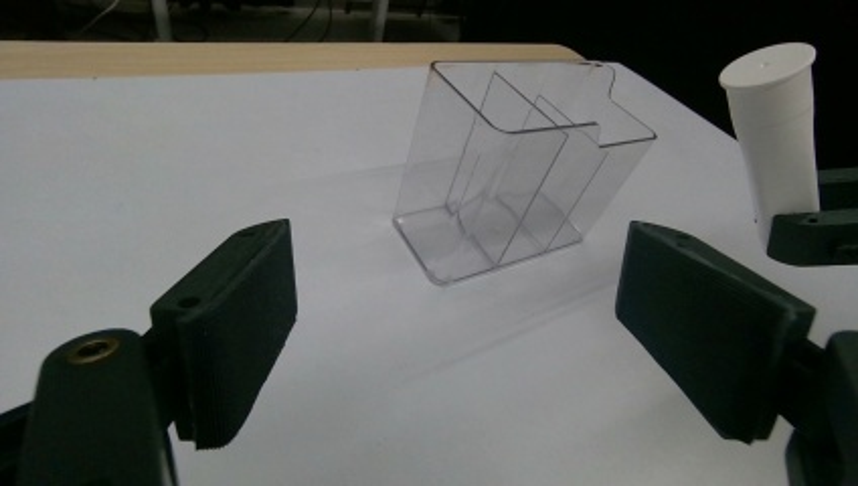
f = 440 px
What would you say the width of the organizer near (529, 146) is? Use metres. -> 0.131
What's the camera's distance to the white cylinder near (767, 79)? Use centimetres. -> 15.0
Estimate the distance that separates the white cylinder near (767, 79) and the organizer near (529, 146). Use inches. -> 3.3
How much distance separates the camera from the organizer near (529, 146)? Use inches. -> 7.4
